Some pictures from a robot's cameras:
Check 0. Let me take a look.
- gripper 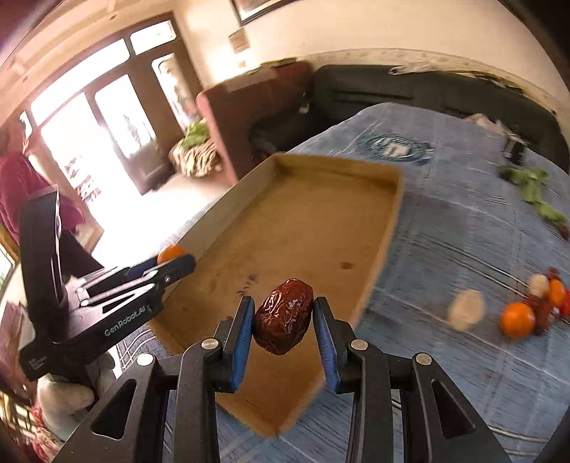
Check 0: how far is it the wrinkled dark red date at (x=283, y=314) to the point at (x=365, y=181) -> 238 mm
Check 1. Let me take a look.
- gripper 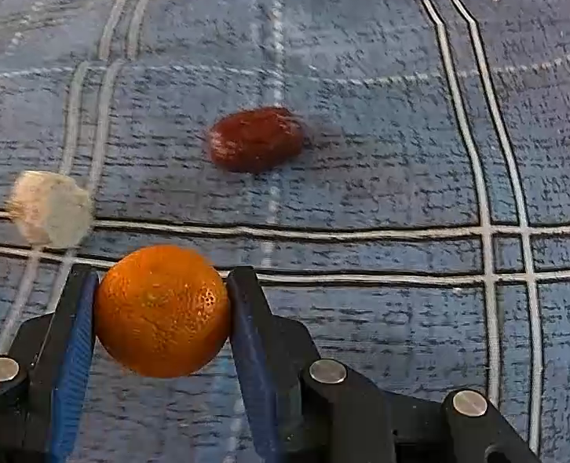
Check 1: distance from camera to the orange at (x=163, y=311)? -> 105 mm
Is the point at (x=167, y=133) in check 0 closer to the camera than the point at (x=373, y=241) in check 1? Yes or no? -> no
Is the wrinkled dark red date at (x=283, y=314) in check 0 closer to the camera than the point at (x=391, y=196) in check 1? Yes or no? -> yes
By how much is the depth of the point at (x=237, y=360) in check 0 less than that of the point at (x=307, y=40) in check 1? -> 121 mm
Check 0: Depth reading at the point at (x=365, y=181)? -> 274 mm
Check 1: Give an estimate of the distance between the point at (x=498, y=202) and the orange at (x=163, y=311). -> 111 mm
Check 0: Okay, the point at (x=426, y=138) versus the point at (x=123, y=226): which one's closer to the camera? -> the point at (x=426, y=138)
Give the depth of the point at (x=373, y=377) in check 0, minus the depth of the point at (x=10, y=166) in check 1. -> -125 mm
